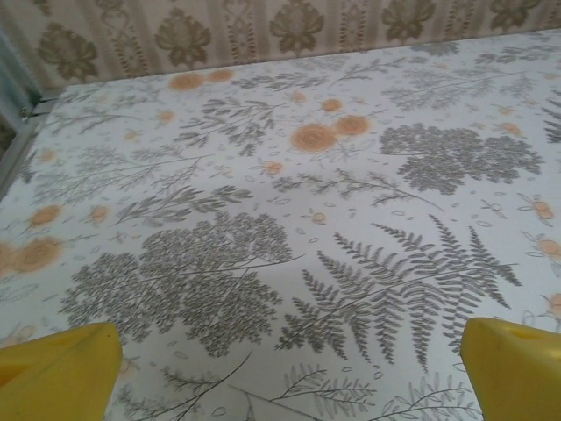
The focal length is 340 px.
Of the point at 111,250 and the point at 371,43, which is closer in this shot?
the point at 111,250

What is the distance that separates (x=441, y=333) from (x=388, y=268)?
49 millimetres

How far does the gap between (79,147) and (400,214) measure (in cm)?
30.4

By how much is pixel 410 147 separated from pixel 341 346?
0.617ft

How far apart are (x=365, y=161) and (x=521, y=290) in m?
0.146

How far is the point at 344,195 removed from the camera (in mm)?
270

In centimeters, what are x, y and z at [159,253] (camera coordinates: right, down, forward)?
(-8.9, 3.1, 24.6)

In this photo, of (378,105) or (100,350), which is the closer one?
(100,350)

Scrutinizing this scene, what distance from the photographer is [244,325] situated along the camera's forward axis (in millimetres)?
208

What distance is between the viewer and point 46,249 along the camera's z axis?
0.834ft

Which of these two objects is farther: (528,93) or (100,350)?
(528,93)

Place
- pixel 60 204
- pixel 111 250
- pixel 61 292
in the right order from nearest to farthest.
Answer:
pixel 61 292
pixel 111 250
pixel 60 204

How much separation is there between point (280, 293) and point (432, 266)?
0.102m

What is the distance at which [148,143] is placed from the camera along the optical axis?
0.329 meters

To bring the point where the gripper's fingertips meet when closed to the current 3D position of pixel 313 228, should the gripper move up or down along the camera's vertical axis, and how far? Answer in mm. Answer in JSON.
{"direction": "up", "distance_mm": 22}

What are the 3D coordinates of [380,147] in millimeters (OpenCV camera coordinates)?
(86, -56, 303)

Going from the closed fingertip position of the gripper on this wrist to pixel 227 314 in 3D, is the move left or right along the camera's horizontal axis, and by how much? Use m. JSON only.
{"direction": "left", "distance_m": 0.037}

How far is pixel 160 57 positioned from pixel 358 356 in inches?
16.50

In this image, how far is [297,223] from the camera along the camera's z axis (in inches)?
10.06

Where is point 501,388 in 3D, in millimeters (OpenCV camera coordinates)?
(50, 41, 78)

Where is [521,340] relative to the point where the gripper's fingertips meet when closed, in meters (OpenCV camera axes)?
(0.050, -0.006, -0.020)

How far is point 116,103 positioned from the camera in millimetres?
378

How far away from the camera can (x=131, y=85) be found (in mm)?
401

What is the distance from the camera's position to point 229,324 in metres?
0.209

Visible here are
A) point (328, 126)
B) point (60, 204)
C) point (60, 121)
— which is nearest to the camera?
point (60, 204)

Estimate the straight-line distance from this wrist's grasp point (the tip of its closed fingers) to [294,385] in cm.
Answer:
10.9

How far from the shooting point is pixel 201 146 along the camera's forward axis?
321 mm
